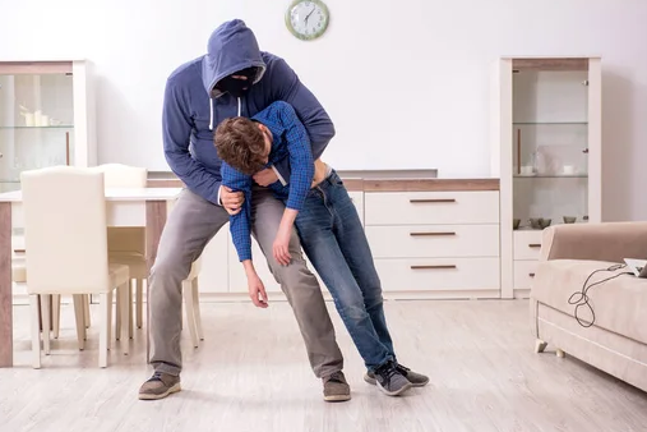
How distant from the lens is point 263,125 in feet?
10.5

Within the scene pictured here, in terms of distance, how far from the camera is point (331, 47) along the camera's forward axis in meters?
6.47

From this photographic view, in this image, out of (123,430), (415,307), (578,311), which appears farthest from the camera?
(415,307)

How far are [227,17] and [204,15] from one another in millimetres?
153

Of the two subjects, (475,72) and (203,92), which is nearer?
(203,92)

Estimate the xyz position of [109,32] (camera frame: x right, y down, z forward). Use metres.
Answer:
(-1.44, -1.23, 6.48)

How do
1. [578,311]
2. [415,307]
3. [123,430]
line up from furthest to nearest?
1. [415,307]
2. [578,311]
3. [123,430]

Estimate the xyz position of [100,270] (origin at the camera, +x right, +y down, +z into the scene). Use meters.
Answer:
(-0.93, 0.23, 4.03)

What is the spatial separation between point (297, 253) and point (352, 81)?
10.9ft

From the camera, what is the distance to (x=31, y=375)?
3.93 metres

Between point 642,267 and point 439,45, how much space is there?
124 inches

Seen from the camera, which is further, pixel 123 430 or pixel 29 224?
pixel 29 224

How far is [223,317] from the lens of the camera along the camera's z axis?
5.53 m

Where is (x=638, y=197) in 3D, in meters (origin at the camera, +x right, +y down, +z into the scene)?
(2.17, -0.13, 6.57)

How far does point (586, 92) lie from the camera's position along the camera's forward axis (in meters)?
6.11

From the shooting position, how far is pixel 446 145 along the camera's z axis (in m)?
6.51

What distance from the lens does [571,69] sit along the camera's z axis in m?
6.07

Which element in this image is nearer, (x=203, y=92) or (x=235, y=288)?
(x=203, y=92)

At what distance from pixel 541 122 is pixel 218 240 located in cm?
222

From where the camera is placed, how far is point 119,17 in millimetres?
6484

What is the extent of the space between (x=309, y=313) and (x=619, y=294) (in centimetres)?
110

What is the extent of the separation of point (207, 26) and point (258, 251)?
1595 millimetres

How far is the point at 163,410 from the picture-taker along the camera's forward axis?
328 cm
